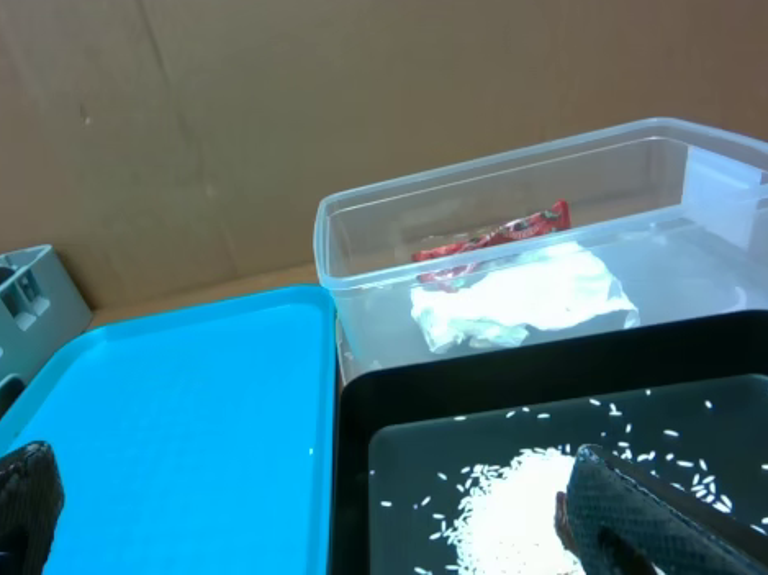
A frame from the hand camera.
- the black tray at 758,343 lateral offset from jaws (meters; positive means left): -0.263
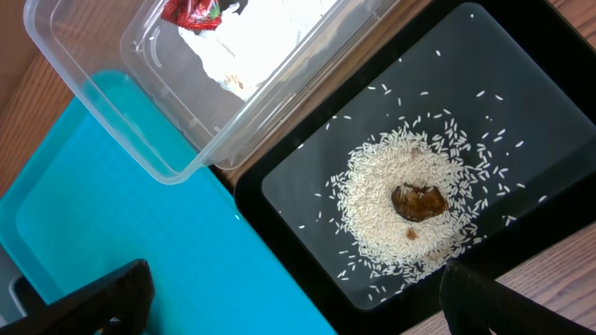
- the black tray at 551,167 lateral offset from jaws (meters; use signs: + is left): -0.203
